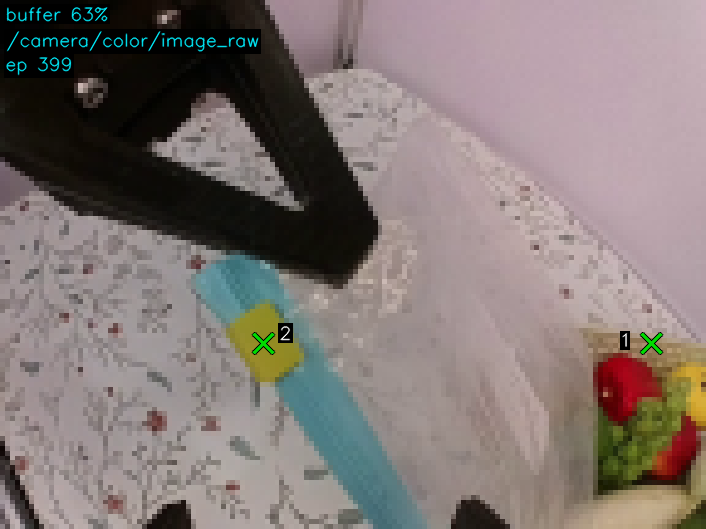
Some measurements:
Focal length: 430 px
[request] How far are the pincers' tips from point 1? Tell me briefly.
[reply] Measured from the fingertips, point 1 is 403 millimeters away.
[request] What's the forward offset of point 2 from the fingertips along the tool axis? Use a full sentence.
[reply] Counting only the direction the gripper points, point 2 is ahead of the jaw tips by 11 millimeters.
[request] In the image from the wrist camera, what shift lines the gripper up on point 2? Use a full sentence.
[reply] In the wrist camera view, aligning the jaws with point 2 takes a move of 12 millimeters to the left and 44 millimeters up.
